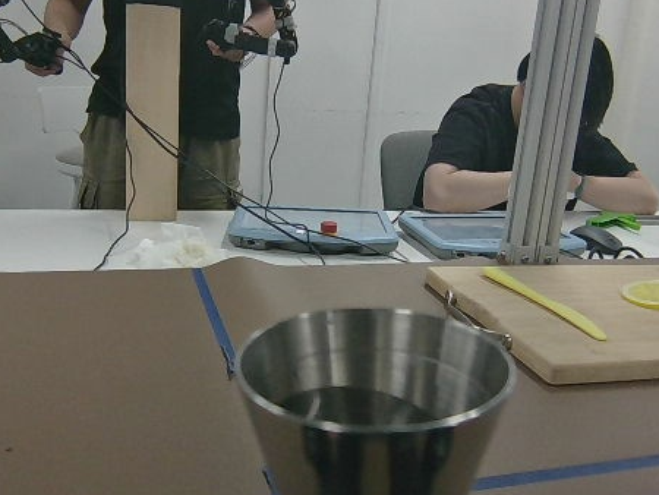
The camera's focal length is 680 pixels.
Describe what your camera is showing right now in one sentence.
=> A shiny metal bucket stands on a brown-covered table near a cutting board, while behind it one person stands holding dark handheld devices with cables and another sits with their head bowed at a white table.
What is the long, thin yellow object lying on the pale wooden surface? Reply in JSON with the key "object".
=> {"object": "knife"}
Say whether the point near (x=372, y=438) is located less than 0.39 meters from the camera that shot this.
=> Yes.
